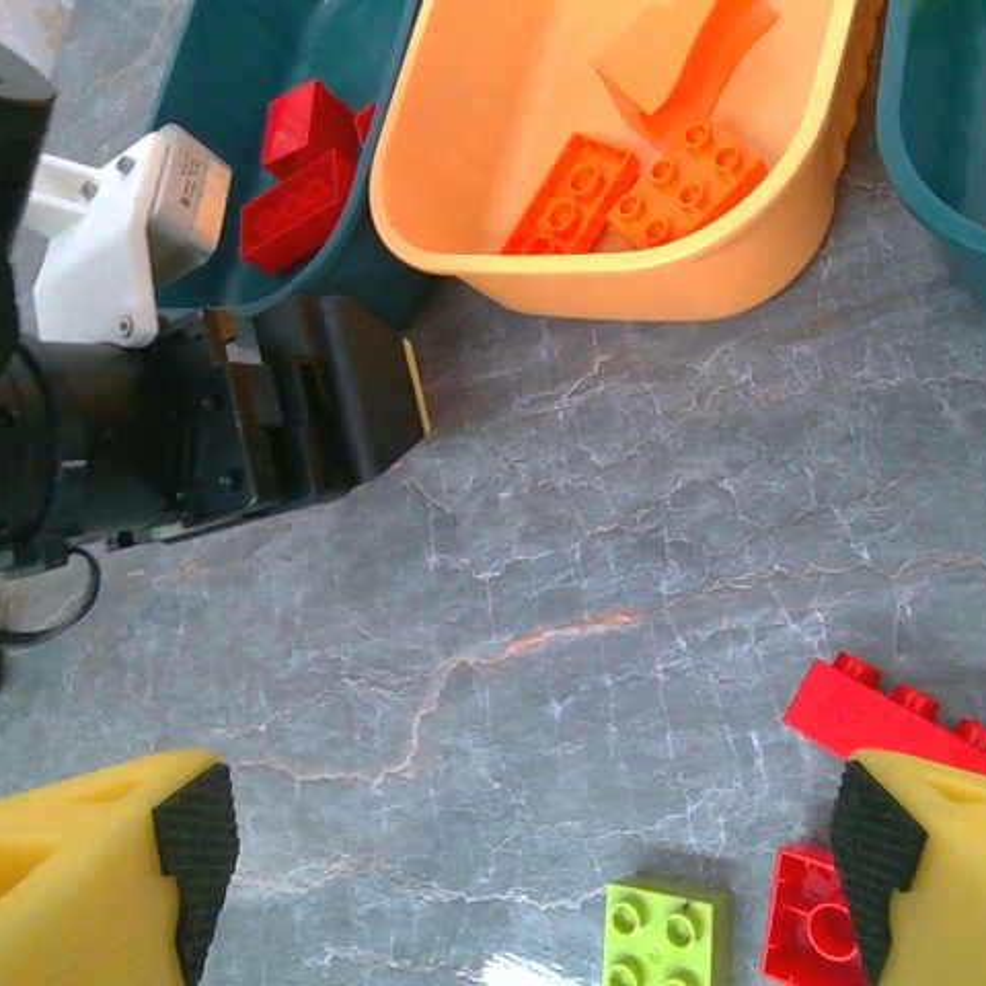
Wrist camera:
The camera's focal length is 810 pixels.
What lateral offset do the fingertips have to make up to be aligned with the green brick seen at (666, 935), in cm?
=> 3.7 cm to the right
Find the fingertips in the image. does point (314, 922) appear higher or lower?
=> lower
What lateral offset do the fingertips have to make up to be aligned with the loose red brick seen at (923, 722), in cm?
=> 9.3 cm to the right
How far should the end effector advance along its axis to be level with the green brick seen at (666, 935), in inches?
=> 2.9 in
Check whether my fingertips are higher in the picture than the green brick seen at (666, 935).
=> yes
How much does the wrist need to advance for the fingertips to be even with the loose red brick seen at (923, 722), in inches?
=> 3.1 in
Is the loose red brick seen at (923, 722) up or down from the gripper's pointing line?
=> down
